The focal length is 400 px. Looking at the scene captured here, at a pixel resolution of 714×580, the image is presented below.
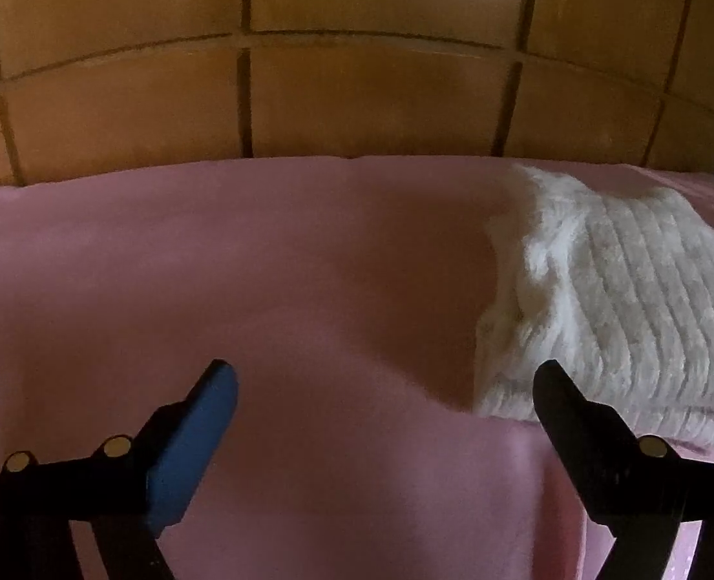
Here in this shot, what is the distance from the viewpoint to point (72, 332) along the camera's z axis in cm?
24.9

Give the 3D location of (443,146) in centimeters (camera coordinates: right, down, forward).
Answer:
(12.9, -21.4, 56.1)

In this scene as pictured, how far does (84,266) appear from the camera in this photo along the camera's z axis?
310 mm

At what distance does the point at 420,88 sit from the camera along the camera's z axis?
49.9 centimetres

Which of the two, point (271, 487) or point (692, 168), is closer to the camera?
point (271, 487)

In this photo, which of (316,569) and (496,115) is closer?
(316,569)

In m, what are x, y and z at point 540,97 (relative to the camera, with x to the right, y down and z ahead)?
(0.287, -0.300, 0.525)

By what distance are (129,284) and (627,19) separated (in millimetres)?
790

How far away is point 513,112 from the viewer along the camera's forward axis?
537mm

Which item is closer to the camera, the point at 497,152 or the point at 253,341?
the point at 253,341

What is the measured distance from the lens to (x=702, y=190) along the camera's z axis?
539 millimetres

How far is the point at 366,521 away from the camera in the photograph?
0.558ft

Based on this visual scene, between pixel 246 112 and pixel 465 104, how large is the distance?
0.314 m

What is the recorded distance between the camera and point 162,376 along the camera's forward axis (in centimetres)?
23.2

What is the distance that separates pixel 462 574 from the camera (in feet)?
0.479

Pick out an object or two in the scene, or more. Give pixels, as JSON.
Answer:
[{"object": "blanket", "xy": [661, 301]}]

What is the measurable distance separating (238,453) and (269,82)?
44.9 cm

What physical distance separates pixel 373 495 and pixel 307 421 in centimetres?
5.7
